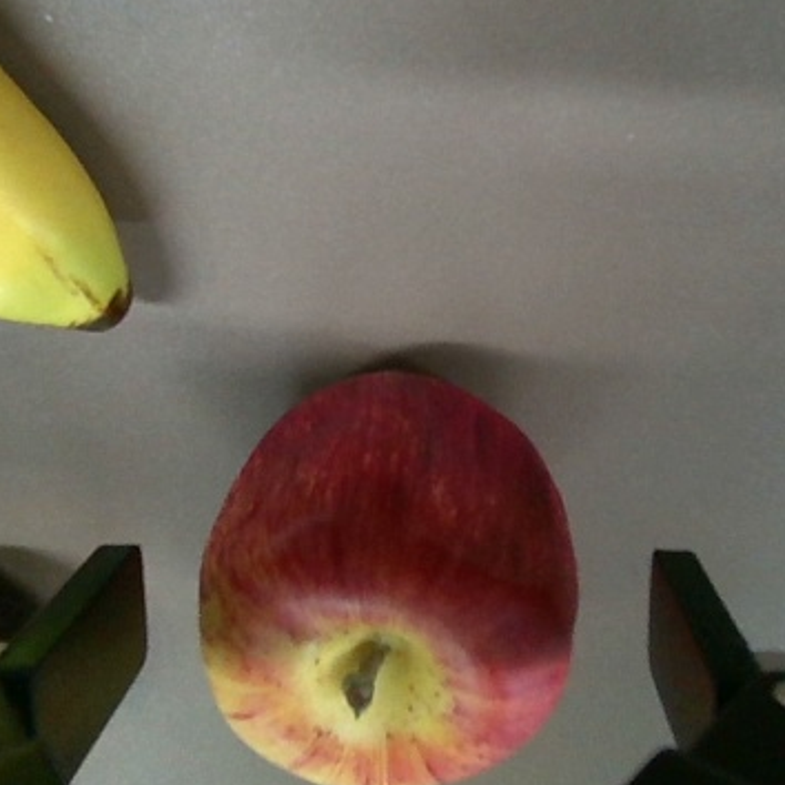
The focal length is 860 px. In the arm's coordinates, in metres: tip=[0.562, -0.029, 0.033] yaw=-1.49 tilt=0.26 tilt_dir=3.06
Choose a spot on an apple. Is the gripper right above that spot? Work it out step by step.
Apple: at (389, 582)
Spot straight below the gripper: (396, 596)
Gap right in the picture ≈ 0.002 m
Gap up in the picture ≈ 0.024 m
Picture right, in the arm's axes = (cos(yaw), sin(yaw)) = (cos(-1.49), sin(-1.49)) = (0.081, -0.997)
Picture up, in the arm's axes = (-sin(yaw), cos(yaw)) = (0.997, 0.081)
Move = gap right × picture right + gap up × picture up = 0.002 × (0.081, -0.997) + 0.024 × (0.997, 0.081) = (0.024, 0.000) m
Target = tip + move = (0.562, -0.029) + (0.024, 0.000) = (0.586, -0.029) m
Distance to move = √(0.024² + 0.000²) = 0.024 m
Lined up (within 0.02 m)? 0.024 ≥ 0.02, so no
